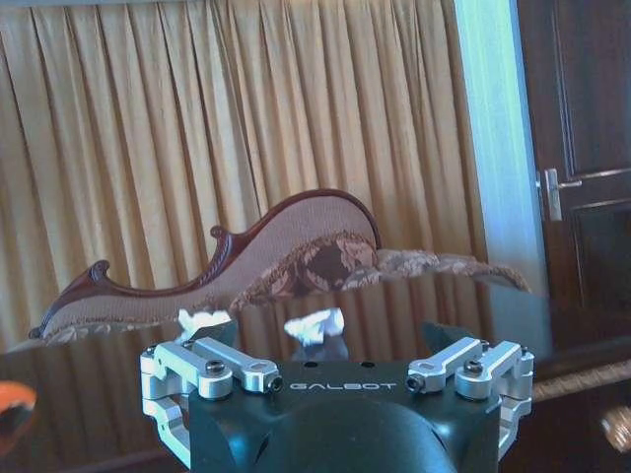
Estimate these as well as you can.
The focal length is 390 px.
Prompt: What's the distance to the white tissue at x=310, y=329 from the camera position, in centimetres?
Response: 50.5

